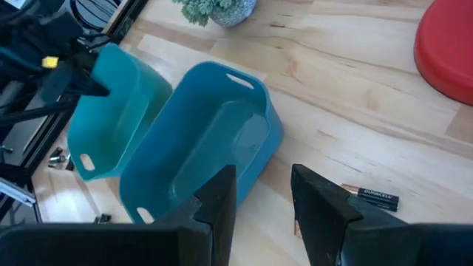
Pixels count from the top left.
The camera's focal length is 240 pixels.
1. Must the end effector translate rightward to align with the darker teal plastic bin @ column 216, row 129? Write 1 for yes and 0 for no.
0
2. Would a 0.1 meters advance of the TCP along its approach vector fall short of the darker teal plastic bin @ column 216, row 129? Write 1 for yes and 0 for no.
1
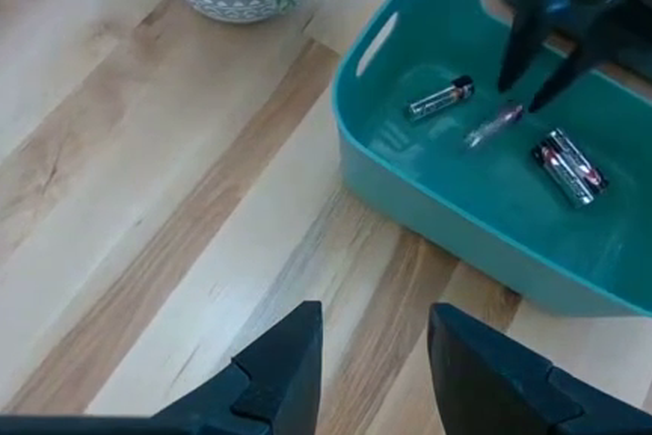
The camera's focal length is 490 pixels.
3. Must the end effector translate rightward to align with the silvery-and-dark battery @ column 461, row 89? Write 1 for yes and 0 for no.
1
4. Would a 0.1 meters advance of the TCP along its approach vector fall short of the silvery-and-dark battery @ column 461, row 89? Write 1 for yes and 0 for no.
1
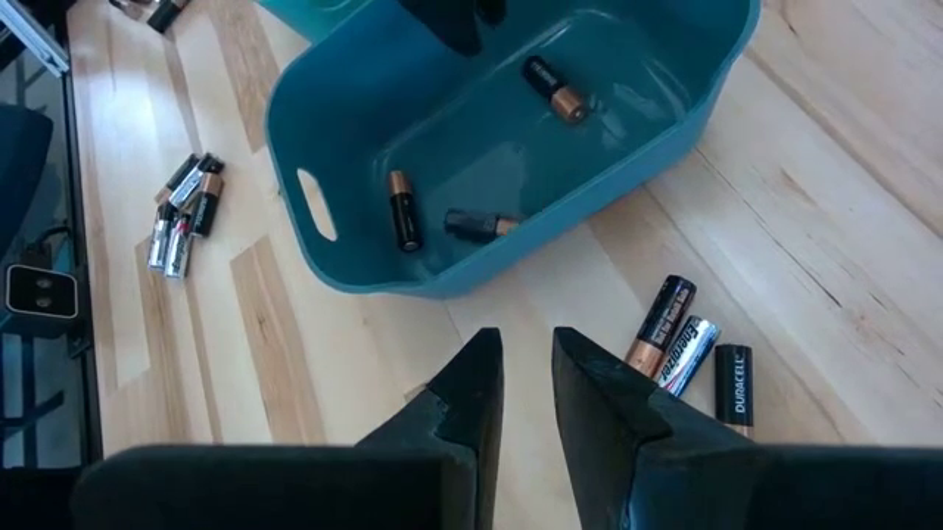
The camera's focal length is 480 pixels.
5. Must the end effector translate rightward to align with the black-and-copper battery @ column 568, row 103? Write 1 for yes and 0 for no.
1
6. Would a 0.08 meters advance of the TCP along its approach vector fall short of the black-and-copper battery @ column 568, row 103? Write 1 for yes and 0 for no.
1
